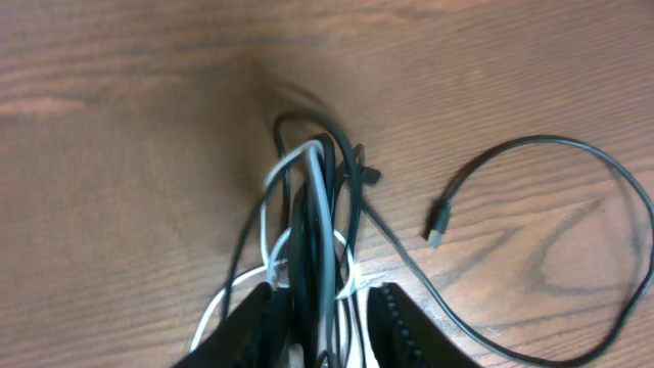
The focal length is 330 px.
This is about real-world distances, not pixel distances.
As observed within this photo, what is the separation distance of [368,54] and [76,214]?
0.792 feet

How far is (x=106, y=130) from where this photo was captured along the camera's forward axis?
0.768 feet

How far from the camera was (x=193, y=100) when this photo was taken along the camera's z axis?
24.1cm

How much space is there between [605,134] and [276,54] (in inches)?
10.88

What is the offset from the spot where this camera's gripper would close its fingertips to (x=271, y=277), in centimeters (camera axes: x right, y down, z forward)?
(-4.1, 3.4, 14.6)

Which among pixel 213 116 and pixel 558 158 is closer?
pixel 213 116

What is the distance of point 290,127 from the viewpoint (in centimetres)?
24.7

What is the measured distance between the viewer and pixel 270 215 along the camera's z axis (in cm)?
24.3

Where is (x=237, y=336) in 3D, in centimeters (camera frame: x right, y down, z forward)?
(-2.0, 3.2, 7.0)

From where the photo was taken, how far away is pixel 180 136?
0.239 metres

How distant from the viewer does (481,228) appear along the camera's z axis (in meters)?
0.259

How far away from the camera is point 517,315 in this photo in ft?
0.849

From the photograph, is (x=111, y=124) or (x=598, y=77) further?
(x=598, y=77)

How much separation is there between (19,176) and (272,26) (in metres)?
0.207

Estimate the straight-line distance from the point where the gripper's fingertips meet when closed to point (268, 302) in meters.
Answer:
0.017

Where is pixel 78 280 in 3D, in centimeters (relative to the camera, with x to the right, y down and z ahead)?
(-17.4, 6.7, 22.8)

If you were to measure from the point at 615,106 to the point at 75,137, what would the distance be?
42.3cm

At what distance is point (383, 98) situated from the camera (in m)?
0.255

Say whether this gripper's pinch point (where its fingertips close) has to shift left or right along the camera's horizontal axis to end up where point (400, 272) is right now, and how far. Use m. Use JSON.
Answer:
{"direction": "right", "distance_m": 0.054}

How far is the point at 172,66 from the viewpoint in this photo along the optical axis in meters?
0.241

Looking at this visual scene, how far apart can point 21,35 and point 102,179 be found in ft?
0.379

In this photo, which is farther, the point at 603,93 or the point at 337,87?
the point at 603,93

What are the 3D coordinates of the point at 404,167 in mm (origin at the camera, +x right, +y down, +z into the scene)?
(57, -13, 255)

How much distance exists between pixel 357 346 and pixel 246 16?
0.259 meters

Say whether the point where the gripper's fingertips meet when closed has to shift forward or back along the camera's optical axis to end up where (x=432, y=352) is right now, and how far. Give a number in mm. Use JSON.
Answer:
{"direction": "back", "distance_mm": 31}
